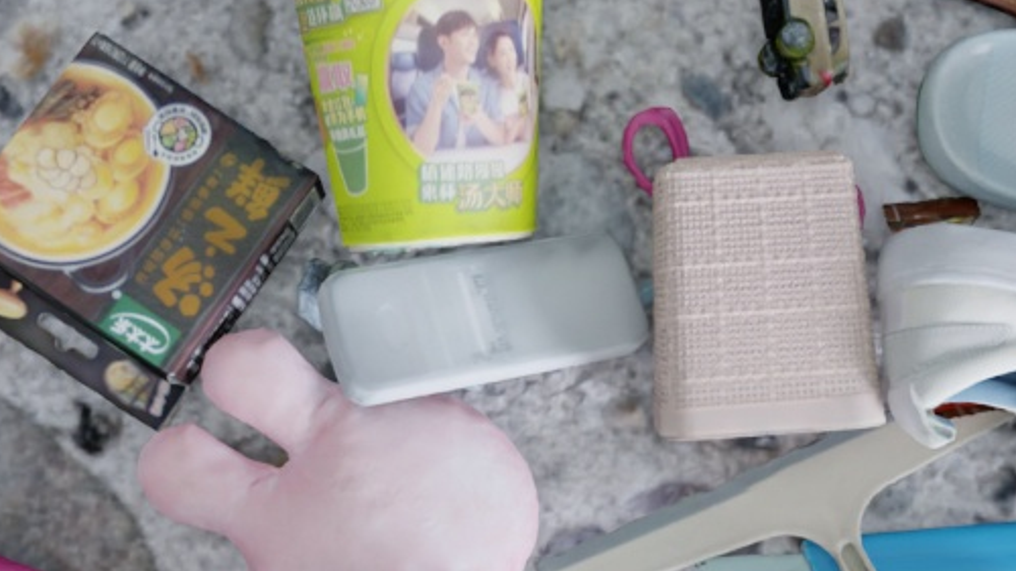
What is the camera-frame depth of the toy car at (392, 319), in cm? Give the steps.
Edge pixels: (308, 264), (478, 382)
Real size across the line of sight: about 8.7 cm
Apparent size = sqrt((478 - 308)^2 + (382 - 264)^2) = 207 px
Focal length: about 1860 px
Distance from the camera = focal length * real size / apparent size = 1860 * 8.7 / 207 = 78.2 cm
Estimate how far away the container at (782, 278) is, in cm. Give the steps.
Edge pixels: (767, 153), (767, 436)
Real size across the line of sight: about 11.7 cm
Apparent size = 436 - 153 = 283 px
Distance from the camera = focal length * real size / apparent size = 1860 * 11.7 / 283 = 76.9 cm
